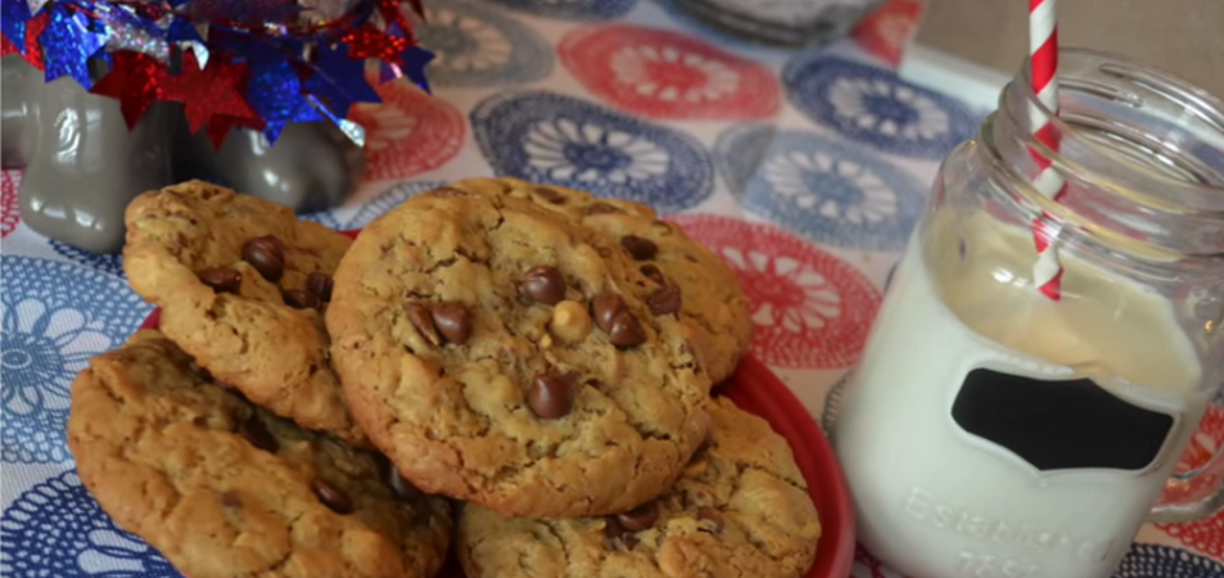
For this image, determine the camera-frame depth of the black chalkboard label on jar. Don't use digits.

forty centimetres

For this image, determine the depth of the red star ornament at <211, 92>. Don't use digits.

forty-six centimetres

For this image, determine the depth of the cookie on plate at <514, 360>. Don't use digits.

thirty-nine centimetres

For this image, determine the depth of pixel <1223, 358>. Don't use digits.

forty-one centimetres

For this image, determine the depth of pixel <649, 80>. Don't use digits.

sixty-three centimetres

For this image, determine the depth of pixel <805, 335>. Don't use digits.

fifty-two centimetres

